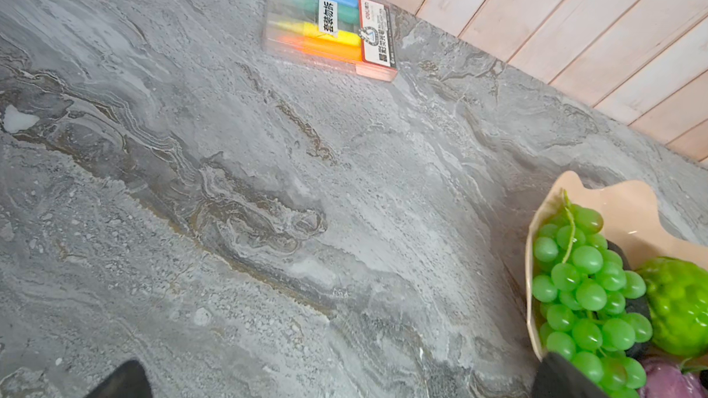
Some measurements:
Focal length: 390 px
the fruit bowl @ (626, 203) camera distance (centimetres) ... 35.3
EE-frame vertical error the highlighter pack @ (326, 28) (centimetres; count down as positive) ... -1.5
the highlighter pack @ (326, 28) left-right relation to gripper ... left
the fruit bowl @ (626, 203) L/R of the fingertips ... right
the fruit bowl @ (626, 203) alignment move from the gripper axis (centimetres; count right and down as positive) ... 25.6, 11.0
